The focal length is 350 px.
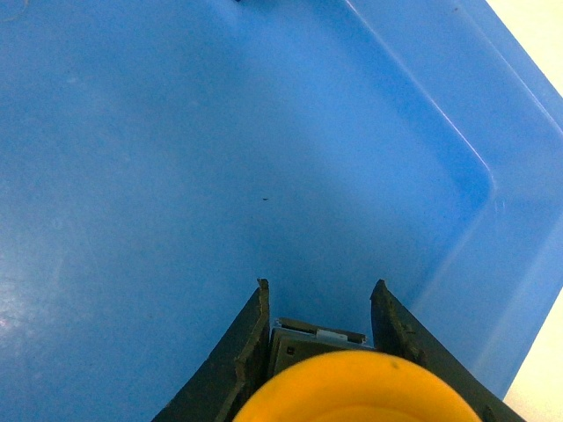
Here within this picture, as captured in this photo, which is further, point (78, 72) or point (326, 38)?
point (326, 38)

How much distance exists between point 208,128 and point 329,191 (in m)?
0.053

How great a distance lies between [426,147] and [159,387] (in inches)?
5.72

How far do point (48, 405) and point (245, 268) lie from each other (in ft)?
0.223

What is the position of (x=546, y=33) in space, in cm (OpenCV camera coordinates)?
(15.6, -11.3, 21.2)

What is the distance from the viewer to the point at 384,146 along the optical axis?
6.16 inches

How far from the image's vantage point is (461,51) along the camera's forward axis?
14.3 centimetres

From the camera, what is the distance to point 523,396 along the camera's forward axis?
152 mm

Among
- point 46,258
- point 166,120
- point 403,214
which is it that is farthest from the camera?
point 403,214

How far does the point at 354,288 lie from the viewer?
5.40 inches

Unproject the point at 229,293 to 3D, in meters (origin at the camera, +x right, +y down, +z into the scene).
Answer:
(-0.020, 0.025, 0.121)

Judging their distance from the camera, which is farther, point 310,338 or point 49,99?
point 49,99

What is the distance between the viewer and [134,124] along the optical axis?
0.403 ft

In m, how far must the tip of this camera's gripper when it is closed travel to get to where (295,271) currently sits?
0.030

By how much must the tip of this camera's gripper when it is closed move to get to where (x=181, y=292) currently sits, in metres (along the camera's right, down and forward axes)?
(-0.044, 0.001, 0.015)

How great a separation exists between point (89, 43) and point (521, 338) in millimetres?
180

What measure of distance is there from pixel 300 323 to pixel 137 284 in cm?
5.4

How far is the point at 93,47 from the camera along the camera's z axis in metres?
0.124

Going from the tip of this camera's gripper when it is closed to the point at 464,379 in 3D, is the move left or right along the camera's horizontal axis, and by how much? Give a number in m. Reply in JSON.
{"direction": "right", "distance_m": 0.024}

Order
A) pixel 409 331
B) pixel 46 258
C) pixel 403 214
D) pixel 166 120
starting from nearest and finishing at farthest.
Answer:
pixel 409 331 → pixel 46 258 → pixel 166 120 → pixel 403 214

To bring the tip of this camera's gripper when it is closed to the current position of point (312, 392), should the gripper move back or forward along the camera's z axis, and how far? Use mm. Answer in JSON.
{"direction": "back", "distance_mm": 42}

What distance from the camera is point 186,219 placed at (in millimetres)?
122

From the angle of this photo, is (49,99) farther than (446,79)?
No

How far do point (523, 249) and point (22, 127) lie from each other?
182 mm

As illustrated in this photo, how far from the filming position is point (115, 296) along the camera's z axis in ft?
0.360

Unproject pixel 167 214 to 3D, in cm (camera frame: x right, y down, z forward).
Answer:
(-4.1, -0.2, 12.0)

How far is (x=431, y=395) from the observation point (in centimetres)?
6.3
